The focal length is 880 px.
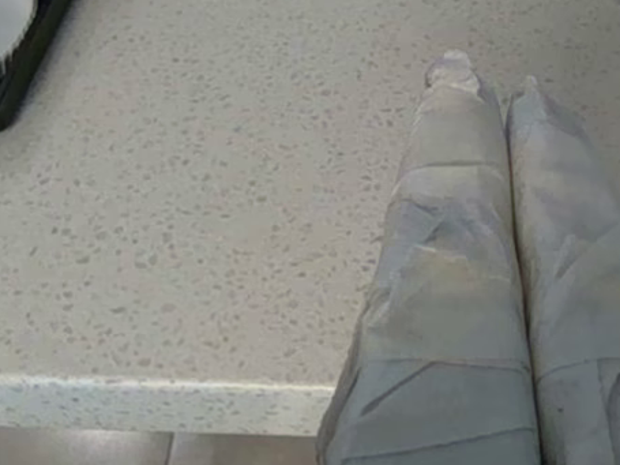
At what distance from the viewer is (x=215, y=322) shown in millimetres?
326

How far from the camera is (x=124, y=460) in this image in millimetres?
1101

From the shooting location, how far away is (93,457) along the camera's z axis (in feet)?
3.661

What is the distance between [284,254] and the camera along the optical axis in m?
0.338
